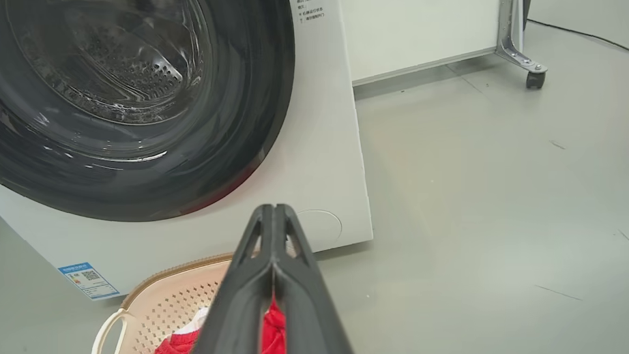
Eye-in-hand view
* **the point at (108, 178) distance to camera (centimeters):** 47.1
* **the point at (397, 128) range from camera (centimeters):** 101.1
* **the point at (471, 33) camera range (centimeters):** 108.4
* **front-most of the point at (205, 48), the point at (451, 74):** point at (205, 48)
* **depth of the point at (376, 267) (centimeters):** 61.3
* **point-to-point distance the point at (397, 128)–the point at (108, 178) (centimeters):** 77.7
